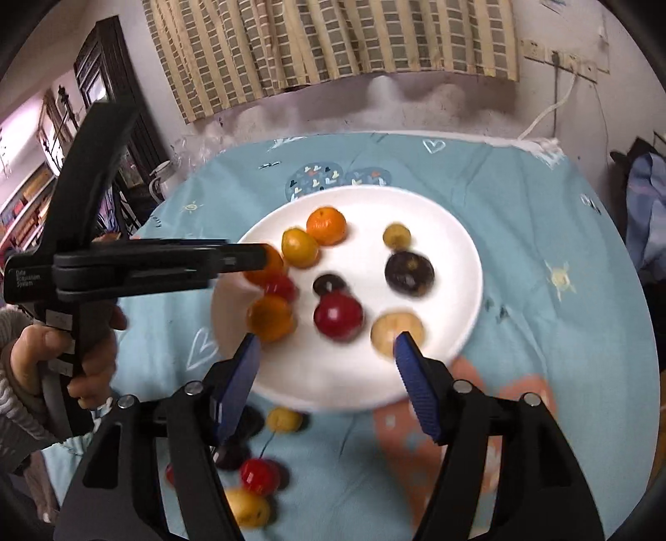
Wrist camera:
If the dark round fruit @ 410,273 stays put, which way does the plate @ 306,373 go to reach it, right or left? Answer: Right.
In image coordinates, must the dark round fruit @ 410,273 move up or down to reach the plate @ 306,373? Answer: Down.
Do you think the red fruit @ 338,314 is too wide for the gripper fingers if they open to 8cm? (yes/no) Answer: No.
Work out the camera-relative left/right, up/down and forward/back move that takes the dark round fruit @ 410,273 to the spot where the red fruit @ 338,314 is. Answer: Left: 6.2cm, down: 3.1cm, back: 2.3cm.
